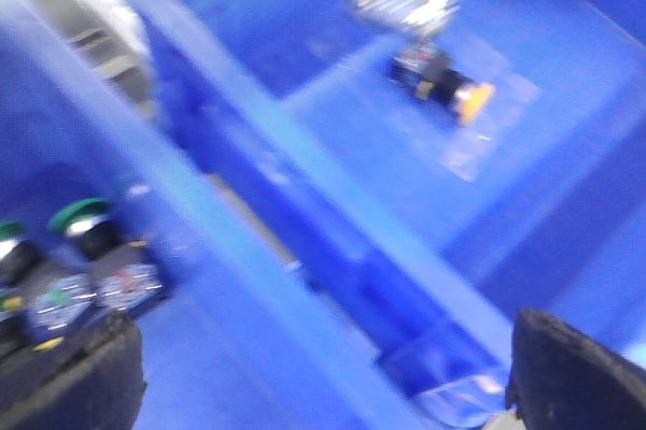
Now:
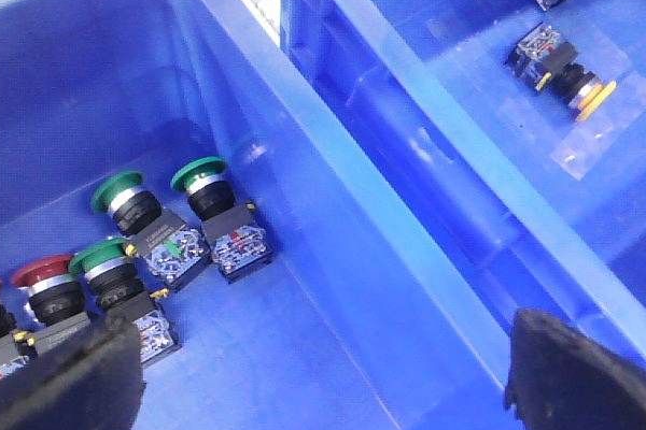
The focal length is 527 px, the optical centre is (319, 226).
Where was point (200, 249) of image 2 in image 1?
[89, 294]
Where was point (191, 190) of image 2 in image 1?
[74, 235]
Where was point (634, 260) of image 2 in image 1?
[529, 253]
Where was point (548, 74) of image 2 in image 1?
[428, 83]
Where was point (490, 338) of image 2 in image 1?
[343, 353]
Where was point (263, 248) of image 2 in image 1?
[157, 285]
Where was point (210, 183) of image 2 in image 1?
[96, 224]
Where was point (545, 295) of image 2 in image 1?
[409, 301]
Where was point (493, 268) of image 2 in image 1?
[366, 280]
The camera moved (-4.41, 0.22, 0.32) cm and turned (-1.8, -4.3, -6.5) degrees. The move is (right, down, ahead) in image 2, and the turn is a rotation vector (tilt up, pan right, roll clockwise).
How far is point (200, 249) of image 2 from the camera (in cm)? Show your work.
Match in image 1: (89, 294)
Lens distortion: small
Corrected for the turn = (89, 294) rotated by (1.8, 4.3, 6.5) degrees = (130, 252)
Disparity in x = 130 - 200 = -70 px
Pixels from centre = 130 - 319 = -189 px
Depth = (focal length × move right - pixels from centre × move ahead) / disparity = (527 × (-4.41) - (-189) × 0.32) / (-70) = (-2324.07 - (-60.48)) / (-70) = -2263.59 / (-70) = 32.3 cm
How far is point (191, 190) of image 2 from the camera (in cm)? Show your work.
Match in image 1: (74, 235)
Lens distortion: small
Corrected for the turn = (74, 235) rotated by (1.8, 4.3, 6.5) degrees = (122, 194)
Disparity in x = 122 - 191 = -69 px
Pixels from centre = 122 - 319 = -197 px
Depth = (focal length × move right - pixels from centre × move ahead) / disparity = (527 × (-4.41) - (-197) × 0.32) / (-69) = (-2324.07 - (-63.04)) / (-69) = -2261.03 / (-69) = 32.8 cm
